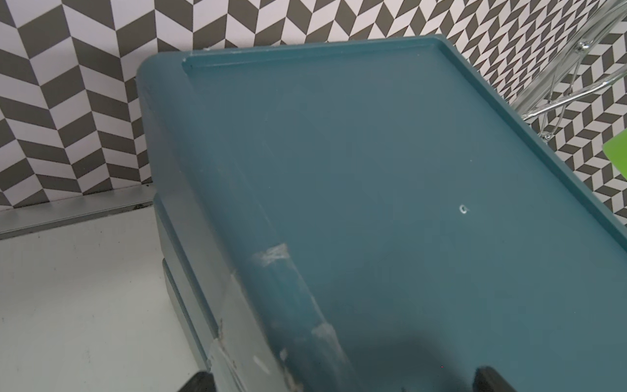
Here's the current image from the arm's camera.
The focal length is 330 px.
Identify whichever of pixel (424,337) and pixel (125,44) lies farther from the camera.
Pixel (125,44) is the more distant one.

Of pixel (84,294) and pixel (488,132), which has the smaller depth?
The nearer one is pixel (488,132).

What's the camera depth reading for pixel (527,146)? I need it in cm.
Roughly 18.5 cm from the viewpoint.

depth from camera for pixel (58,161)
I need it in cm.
I'd estimate 29.6 cm.

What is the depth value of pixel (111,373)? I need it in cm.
That's 26.0 cm.

